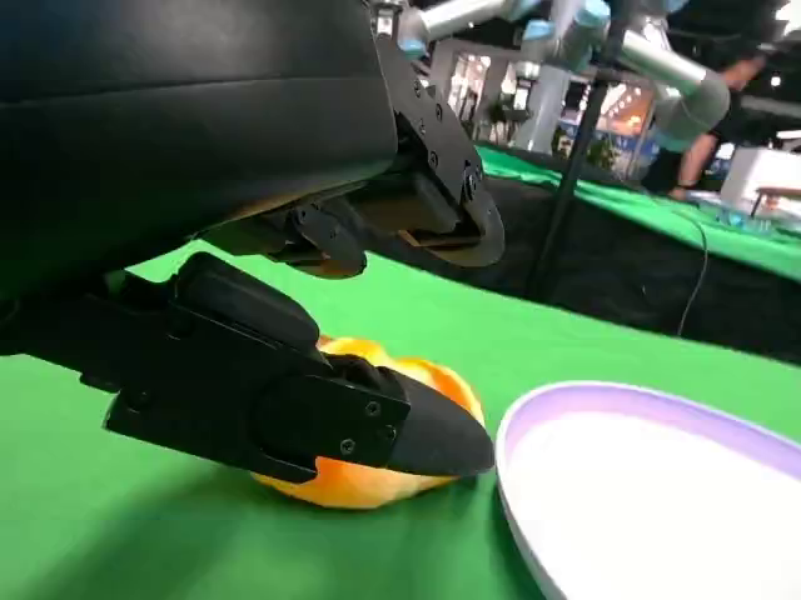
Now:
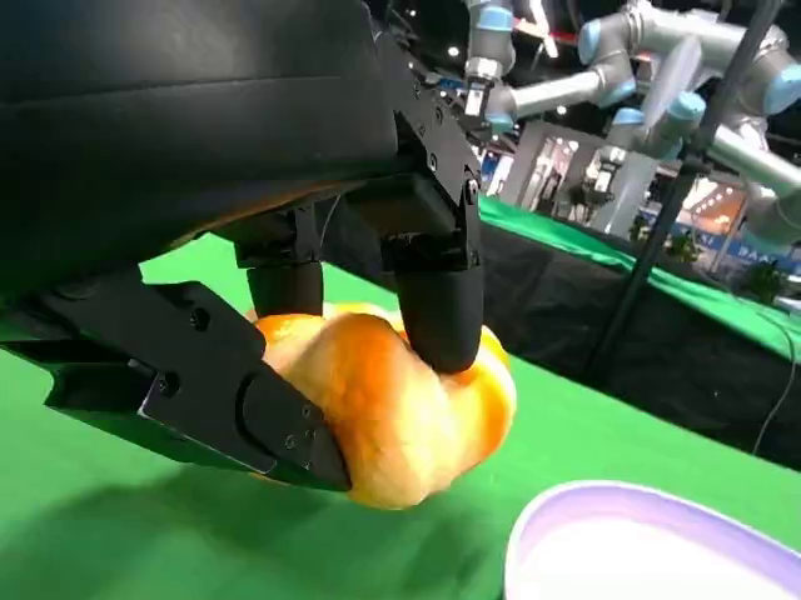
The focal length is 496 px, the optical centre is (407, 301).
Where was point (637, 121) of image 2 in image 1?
[547, 33]
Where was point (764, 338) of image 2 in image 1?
[680, 233]
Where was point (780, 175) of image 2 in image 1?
[682, 74]
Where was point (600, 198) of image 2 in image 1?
[520, 116]
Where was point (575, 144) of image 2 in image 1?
[487, 60]
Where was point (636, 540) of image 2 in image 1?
[595, 426]
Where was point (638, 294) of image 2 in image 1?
[568, 208]
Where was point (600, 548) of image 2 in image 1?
[567, 438]
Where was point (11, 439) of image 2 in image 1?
[26, 444]
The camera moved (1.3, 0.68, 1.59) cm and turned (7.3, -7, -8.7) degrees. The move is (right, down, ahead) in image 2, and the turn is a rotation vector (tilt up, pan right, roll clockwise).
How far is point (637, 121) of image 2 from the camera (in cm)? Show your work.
Match in image 1: (547, 33)
Lens distortion: small
With the camera's turn undone = (547, 33) rotated by (-7.3, 7, 8.7) degrees = (640, 127)
Parallax in y = 127 - 121 = 6 px, too small to triangulate
Estimated depth: about 133.0 cm
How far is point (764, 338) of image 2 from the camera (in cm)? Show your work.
Match in image 1: (680, 233)
Lens distortion: small
With the camera's turn undone = (680, 233) rotated by (-7.3, 7, 8.7) degrees = (767, 344)
Parallax in y = 344 - 338 = 6 px, too small to triangulate
Estimated depth: about 67.0 cm
